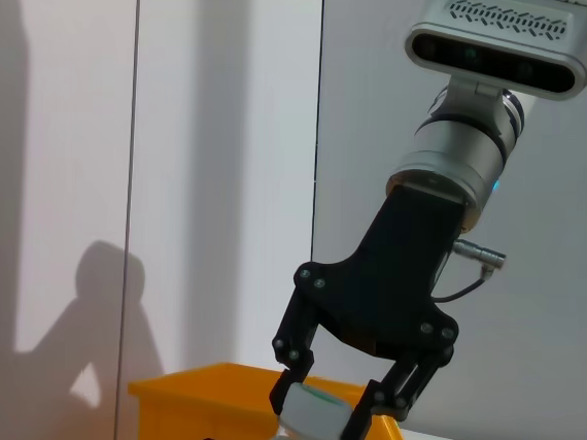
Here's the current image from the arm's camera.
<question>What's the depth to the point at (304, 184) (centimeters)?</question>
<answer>95.4 cm or so.</answer>
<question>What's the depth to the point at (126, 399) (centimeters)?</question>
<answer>64.8 cm or so.</answer>
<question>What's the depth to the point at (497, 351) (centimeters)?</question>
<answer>85.4 cm or so.</answer>
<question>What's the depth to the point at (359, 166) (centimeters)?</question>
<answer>94.9 cm or so.</answer>
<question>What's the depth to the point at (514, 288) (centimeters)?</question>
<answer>85.0 cm or so.</answer>
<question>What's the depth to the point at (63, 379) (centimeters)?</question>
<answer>58.1 cm or so.</answer>
